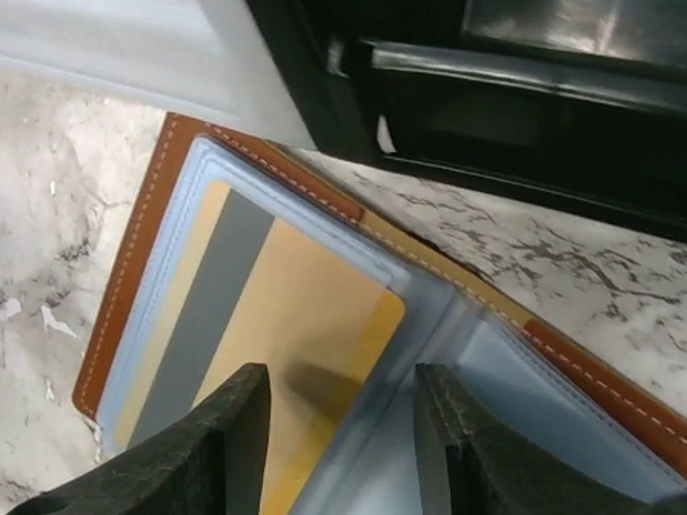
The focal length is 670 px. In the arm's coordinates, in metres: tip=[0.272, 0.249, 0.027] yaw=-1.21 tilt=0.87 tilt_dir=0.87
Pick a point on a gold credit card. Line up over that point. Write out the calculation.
Gold credit card: at (266, 302)
Going straight down, the gripper lands at: (351, 373)
Error right in the image: about -0.023 m
Error up in the image: about 0.014 m
Image right, in the arm's axes = (cos(yaw), sin(yaw)) = (cos(-1.21), sin(-1.21)) = (0.353, -0.936)
Image up, in the arm's axes = (-sin(yaw), cos(yaw)) = (0.936, 0.353)
Move = error right * image right + error up * image up = -0.023 * (0.353, -0.936) + 0.014 * (0.936, 0.353) = (0.005, 0.026) m
Goal = tip + move = (0.272, 0.249) + (0.005, 0.026) = (0.277, 0.275) m
Length of the move = sqrt(0.005^2 + 0.026^2) = 0.026 m
Already lined up (within 0.02 m)? 0.026 >= 0.02, so no
